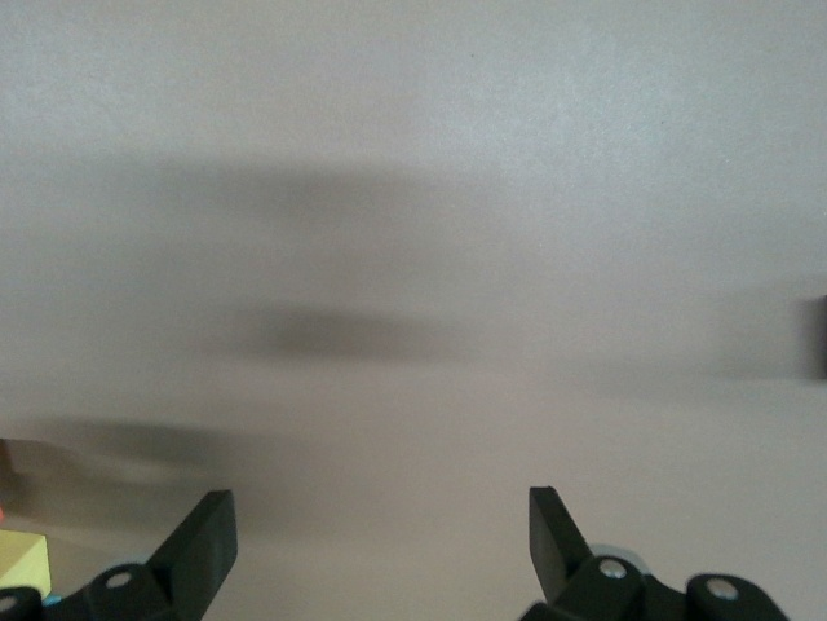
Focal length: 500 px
How far away does the yellow block at pixel (23, 555) sit from the point where this was shot, in centimeters? Round it. Use a full sentence. Answer: The distance between the lens and the yellow block at pixel (23, 555) is 39 centimetres.
wrist camera: gripper needs up or down to point at the yellow block at pixel (23, 555)? Use a full sentence. Answer: In the wrist camera image, pointing straight at the yellow block at pixel (23, 555) requires the gripper to move down.
Is the yellow block at pixel (23, 555) on the left or right of the gripper as seen in the photo? Use a full sentence. Answer: For alignment with the yellow block at pixel (23, 555), the direction of travel is left.
